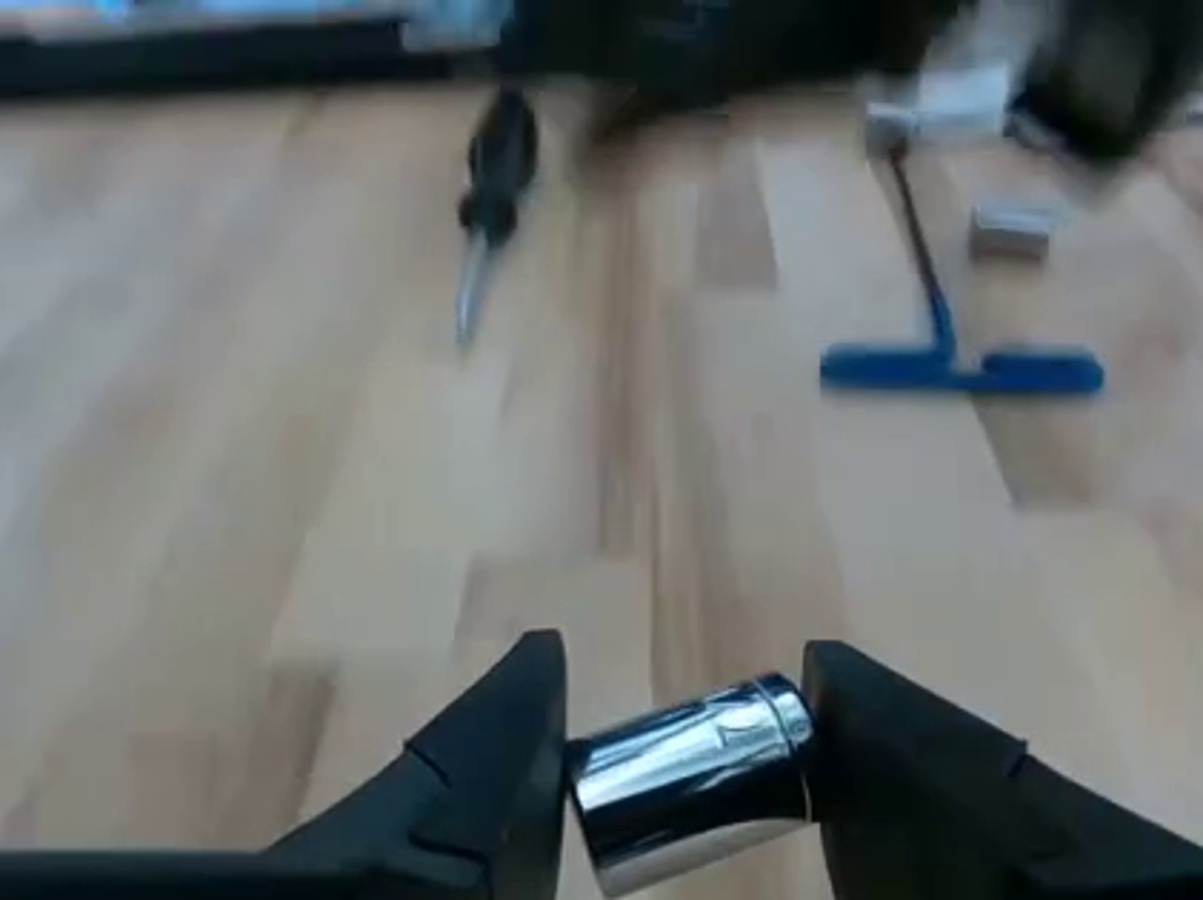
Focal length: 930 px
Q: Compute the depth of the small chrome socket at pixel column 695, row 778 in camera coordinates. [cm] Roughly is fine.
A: 9 cm
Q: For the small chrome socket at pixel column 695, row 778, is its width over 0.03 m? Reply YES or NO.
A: NO
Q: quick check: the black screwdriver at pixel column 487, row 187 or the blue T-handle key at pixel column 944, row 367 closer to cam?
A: the blue T-handle key
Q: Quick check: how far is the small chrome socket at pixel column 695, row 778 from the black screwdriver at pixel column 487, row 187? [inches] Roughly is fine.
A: 12 in
